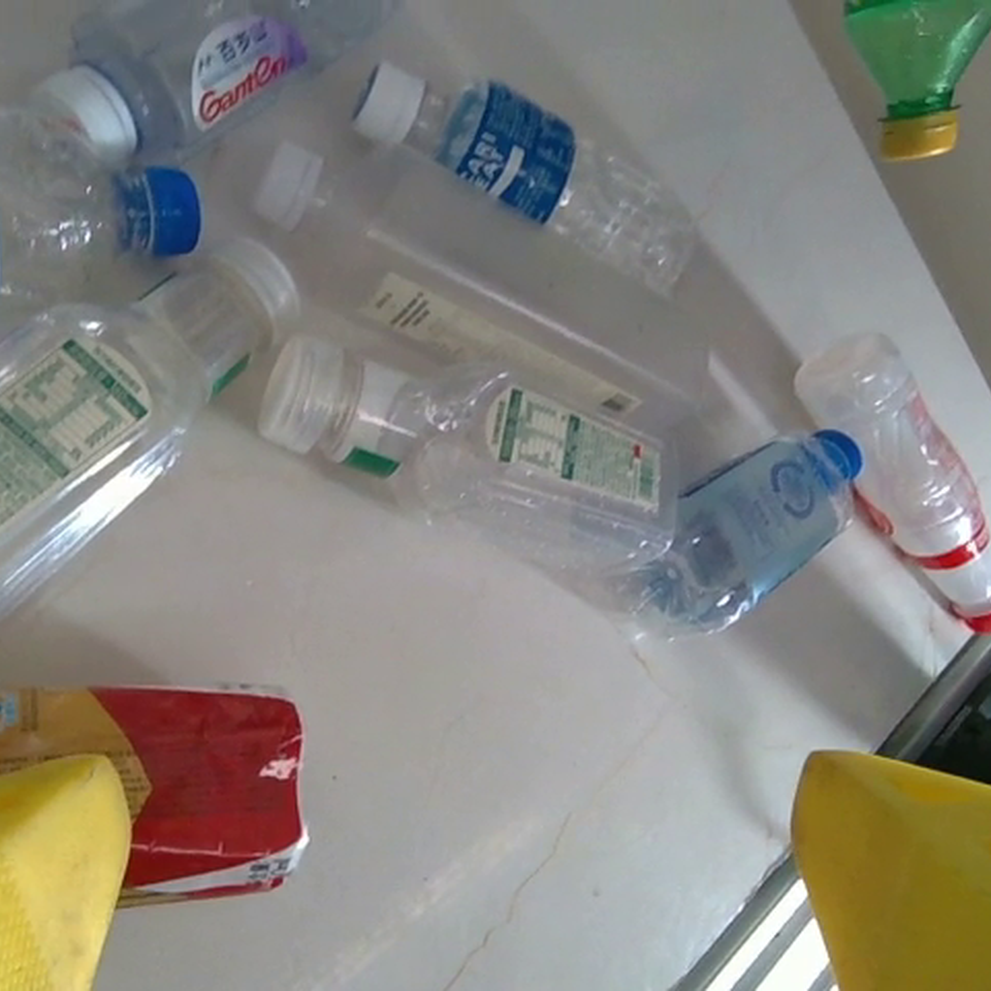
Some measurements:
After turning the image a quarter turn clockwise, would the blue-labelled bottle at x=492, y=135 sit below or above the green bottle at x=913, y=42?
above
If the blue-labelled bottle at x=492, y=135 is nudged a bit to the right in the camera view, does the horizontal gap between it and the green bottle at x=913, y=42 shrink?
yes
